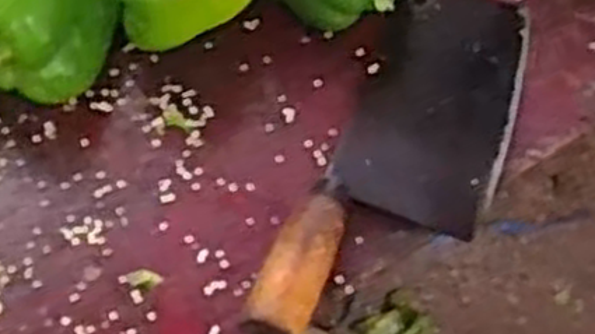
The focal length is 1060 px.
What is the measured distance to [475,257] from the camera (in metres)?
0.930

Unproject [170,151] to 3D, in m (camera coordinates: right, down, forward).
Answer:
(-0.074, -0.009, 0.613)

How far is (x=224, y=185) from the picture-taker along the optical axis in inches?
23.76

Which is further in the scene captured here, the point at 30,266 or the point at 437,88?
the point at 437,88

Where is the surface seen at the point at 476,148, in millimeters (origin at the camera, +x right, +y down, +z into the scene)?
(101, -10, 613)

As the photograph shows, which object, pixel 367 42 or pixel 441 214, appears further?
pixel 367 42

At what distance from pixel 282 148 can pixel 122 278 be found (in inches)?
4.85

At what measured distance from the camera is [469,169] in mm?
605

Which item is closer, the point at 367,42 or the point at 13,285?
the point at 13,285

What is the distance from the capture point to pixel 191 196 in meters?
0.597

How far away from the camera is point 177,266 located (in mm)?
572

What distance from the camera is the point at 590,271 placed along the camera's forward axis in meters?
0.937

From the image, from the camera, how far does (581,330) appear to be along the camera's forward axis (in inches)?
35.98

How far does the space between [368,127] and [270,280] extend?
0.430 feet

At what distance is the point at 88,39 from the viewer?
623 millimetres

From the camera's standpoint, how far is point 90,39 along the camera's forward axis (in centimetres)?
62.5

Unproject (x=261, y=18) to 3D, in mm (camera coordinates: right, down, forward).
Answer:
(-23, -95, 676)

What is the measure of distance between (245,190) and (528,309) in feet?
1.332

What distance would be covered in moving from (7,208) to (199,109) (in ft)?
0.417

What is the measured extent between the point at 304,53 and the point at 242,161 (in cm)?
9.0

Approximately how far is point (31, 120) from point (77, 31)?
63 mm
